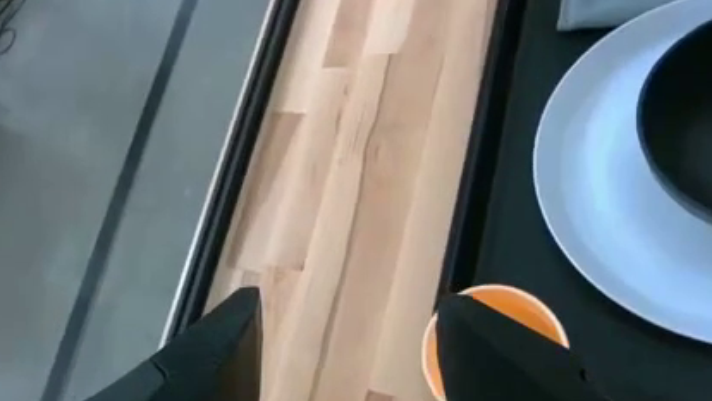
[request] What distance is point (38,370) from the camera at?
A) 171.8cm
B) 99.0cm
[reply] A
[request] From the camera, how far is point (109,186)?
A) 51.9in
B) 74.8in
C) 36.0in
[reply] B
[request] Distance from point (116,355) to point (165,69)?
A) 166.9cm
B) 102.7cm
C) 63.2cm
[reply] B
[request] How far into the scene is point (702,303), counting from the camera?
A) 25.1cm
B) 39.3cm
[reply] B
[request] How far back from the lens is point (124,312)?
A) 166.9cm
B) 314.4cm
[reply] A
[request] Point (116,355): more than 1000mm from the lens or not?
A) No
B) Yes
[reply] B
